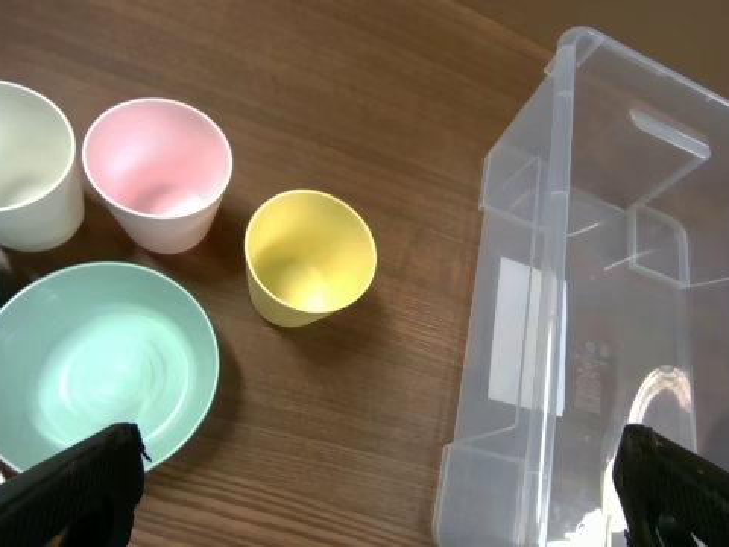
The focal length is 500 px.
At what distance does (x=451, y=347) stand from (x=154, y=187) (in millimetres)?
249

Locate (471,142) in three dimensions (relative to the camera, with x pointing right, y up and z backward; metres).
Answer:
(0.102, 0.124, -0.464)

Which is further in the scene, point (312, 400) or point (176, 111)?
point (312, 400)

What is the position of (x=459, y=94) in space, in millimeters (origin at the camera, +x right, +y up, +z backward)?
(93, 175, -479)

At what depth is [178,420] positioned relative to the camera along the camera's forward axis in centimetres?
30.3

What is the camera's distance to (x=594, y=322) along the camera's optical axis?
1.429 ft

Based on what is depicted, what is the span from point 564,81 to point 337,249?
0.192 meters

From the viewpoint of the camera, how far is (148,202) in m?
0.351

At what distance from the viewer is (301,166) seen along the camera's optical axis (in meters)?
0.399

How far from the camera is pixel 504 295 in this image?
1.102 ft

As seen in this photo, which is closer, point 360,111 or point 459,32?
point 360,111

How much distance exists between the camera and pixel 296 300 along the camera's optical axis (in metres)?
0.359

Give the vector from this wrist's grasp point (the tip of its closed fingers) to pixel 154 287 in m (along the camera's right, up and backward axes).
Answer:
(-0.128, 0.025, -0.203)

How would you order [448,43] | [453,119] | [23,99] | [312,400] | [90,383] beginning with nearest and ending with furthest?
[23,99], [90,383], [312,400], [453,119], [448,43]

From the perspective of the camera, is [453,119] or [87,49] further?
[453,119]

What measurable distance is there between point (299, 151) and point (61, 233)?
181 millimetres

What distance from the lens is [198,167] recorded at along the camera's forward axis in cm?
32.8

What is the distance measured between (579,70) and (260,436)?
0.355 meters

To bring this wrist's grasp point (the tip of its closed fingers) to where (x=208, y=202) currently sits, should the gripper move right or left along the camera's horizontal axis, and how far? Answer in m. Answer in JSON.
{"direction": "left", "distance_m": 0.089}

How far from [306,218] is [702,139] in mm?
347

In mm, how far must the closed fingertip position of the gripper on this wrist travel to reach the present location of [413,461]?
273

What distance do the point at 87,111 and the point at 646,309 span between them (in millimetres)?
502

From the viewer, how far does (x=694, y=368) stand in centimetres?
44.7

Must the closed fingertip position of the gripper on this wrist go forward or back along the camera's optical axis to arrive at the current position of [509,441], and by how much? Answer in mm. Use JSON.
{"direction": "forward", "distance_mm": 169}

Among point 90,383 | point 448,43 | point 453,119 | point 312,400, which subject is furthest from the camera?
point 448,43

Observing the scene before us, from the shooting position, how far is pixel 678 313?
47.0cm

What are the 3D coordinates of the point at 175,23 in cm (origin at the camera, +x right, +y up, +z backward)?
(-15.4, 20.5, -40.7)
